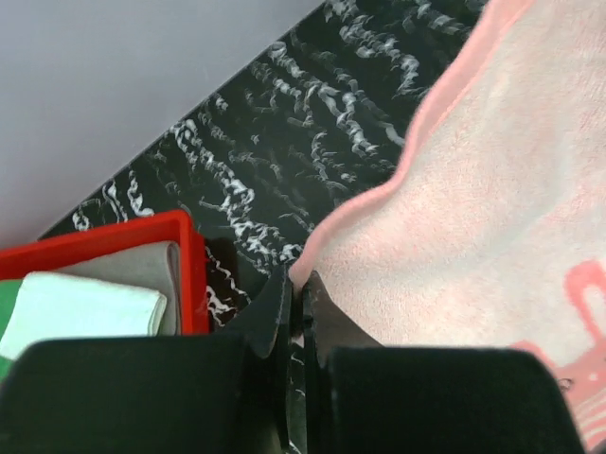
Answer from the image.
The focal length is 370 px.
In camera coordinates, the spot at [225, 150] has a depth of 60.0cm.
The range from the camera to the spot at [347, 132] is 55.6cm.
The Euclidean distance from the spot at [297, 64] to the spot at [347, 132] measures 16.1cm.
The spot at [173, 58] appears at a camera distance of 54.9cm.
The spot at [154, 251] is at a depth of 53.9cm.
In the comparison between the spot at [297, 64] and the spot at [265, 260], the closer to the camera is the spot at [265, 260].
The depth of the spot at [424, 59] is 56.0cm.
